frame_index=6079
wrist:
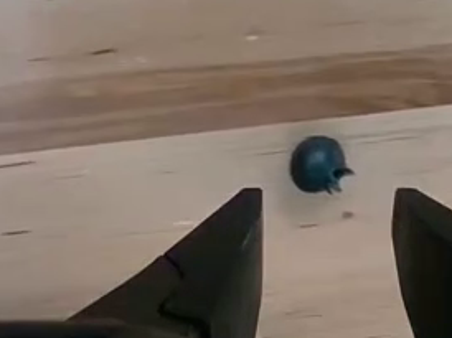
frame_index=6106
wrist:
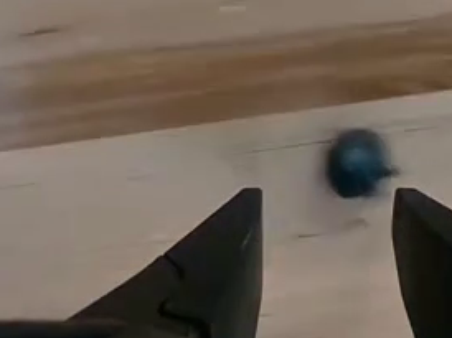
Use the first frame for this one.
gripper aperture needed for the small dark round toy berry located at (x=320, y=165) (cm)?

Roughly 1.5 cm.

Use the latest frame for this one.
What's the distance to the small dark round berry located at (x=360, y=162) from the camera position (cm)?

About 11.8 cm.

